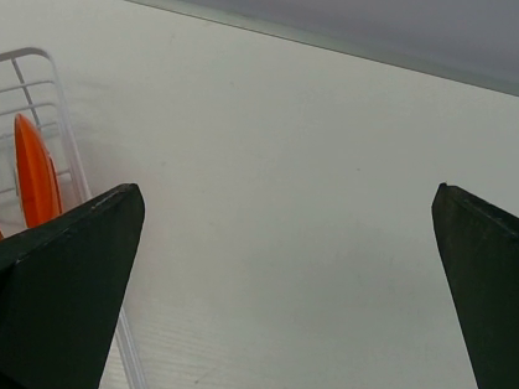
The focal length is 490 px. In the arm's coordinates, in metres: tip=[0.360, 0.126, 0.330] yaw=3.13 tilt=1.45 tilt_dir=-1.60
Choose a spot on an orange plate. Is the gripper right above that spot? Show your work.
Orange plate: at (39, 191)
Going straight down, the gripper lands at: (233, 364)
Gap right in the picture ≈ -0.146 m
Gap up in the picture ≈ 0.084 m
Picture right, in the arm's axes = (cos(yaw), sin(yaw)) = (cos(3.13), sin(3.13)) = (-1.000, 0.012)
Picture up, in the arm's axes = (-sin(yaw), cos(yaw)) = (-0.012, -1.000)
Move = gap right × picture right + gap up × picture up = -0.146 × (-1.000, 0.012) + 0.084 × (-0.012, -1.000) = (0.145, -0.086) m
Target = tip + move = (0.360, 0.126) + (0.145, -0.086) = (0.505, 0.040) m
Distance to move = √(0.145² + (-0.086)²) = 0.169 m
Lined up (within 0.02 m)? 0.169 ≥ 0.02, so no
